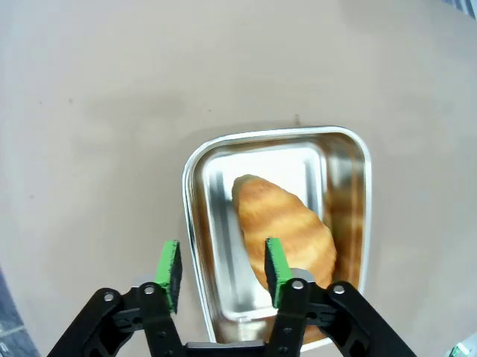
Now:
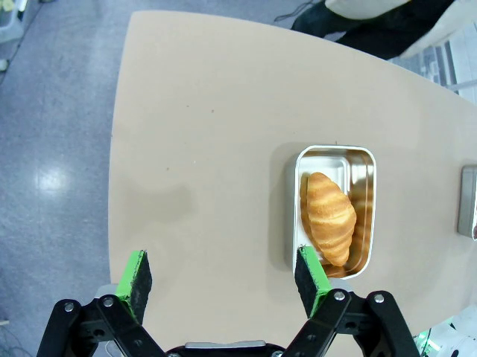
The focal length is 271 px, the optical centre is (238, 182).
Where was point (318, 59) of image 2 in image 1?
out of view
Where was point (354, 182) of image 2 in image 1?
[335, 182]
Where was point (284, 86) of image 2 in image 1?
[185, 36]
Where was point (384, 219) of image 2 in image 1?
[393, 231]
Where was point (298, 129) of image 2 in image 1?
[218, 104]
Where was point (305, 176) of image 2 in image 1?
[241, 184]
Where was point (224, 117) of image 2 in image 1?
[92, 108]
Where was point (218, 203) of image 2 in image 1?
[107, 239]
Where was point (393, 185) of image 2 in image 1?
[409, 176]
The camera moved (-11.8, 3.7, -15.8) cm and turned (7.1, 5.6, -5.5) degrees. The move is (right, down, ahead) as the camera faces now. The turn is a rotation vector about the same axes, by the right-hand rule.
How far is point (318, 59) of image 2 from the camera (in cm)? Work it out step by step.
Match in image 1: out of view, so can't triangulate
Depth ~ 37.4 cm
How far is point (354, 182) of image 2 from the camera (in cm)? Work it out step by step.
Match in image 1: (335, 182)
Lens distortion: too large to triangulate
Depth ~ 38.8 cm
